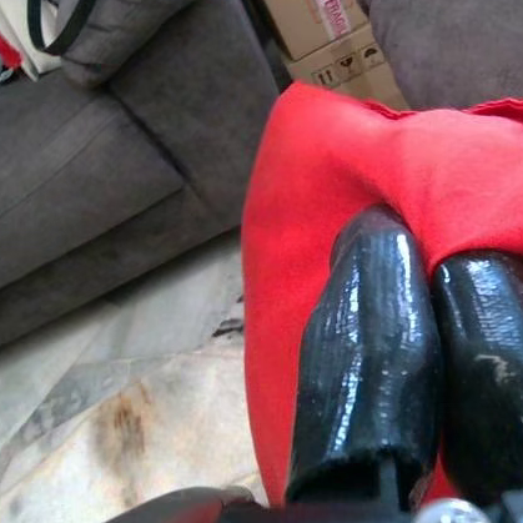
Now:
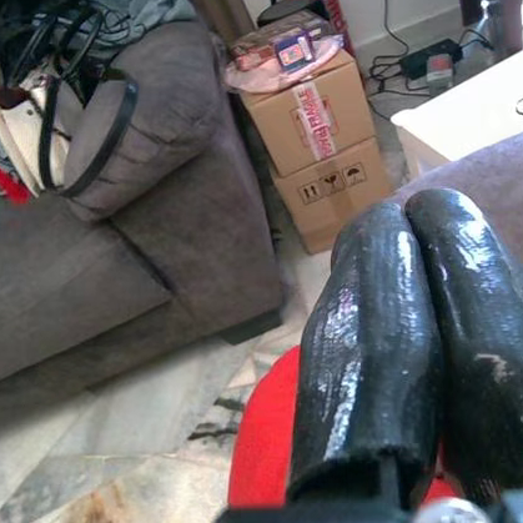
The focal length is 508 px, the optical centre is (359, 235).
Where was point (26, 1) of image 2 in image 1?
out of view
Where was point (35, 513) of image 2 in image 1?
[65, 415]
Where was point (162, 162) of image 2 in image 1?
[157, 3]
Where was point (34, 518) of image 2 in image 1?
[64, 420]
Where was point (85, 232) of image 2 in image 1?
[84, 103]
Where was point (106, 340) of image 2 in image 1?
[121, 234]
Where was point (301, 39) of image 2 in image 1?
out of view
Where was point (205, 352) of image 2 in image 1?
[226, 253]
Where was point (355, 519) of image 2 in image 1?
on the gripper
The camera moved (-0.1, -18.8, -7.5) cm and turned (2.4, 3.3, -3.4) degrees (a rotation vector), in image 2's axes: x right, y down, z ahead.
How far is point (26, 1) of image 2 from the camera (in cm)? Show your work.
Same point in image 1: out of view, so can't triangulate
Depth ≈ 88.9 cm
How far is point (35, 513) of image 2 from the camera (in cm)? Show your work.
Same point in image 1: (65, 415)
Lens distortion: small
Corrected for the turn = (65, 415) rotated by (-2.4, -3.3, 3.4) degrees = (8, 427)
Disparity in y = 427 - 513 = -86 px
Pixels from centre = 427 - 235 = 192 px
Depth = (focal length · move down - pixels from centre · move ahead) / disparity = (508 · (-18.8) - 192 · (-7.5)) / (-86) = (-9550.4 - (-1440)) / (-86) = -8110.4 / (-86) = 94.3 cm
